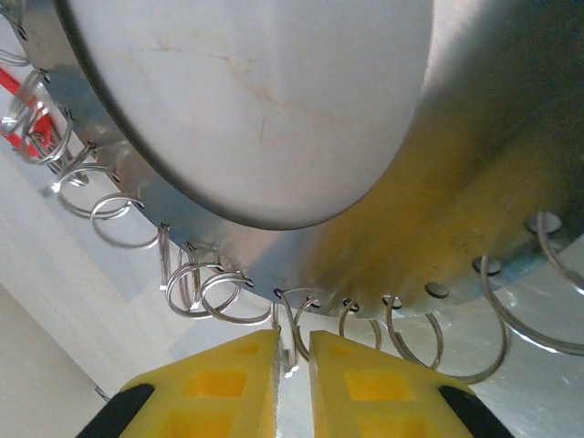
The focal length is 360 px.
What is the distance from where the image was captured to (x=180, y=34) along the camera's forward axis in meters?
0.072

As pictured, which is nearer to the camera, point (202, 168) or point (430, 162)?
point (430, 162)

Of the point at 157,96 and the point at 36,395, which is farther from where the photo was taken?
the point at 36,395

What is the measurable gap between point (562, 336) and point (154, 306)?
0.165 metres

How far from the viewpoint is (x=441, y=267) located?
6.8 cm

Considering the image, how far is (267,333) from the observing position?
3.40 inches

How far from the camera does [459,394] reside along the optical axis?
0.062 m

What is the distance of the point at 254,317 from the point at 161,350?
129 mm

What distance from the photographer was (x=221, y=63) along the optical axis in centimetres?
7.1

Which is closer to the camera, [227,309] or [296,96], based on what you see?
[296,96]

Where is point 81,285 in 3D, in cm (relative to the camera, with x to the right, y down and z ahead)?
(-14.0, 4.4, 23.8)

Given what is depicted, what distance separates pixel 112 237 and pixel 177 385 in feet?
0.364

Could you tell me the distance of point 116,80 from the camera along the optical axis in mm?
91

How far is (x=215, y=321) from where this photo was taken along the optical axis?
0.146 m

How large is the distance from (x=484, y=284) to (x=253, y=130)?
0.176ft

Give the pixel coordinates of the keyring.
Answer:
[438, 339]

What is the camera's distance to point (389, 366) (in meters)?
0.072

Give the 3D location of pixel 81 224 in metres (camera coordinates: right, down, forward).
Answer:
(-0.100, 0.003, 0.171)
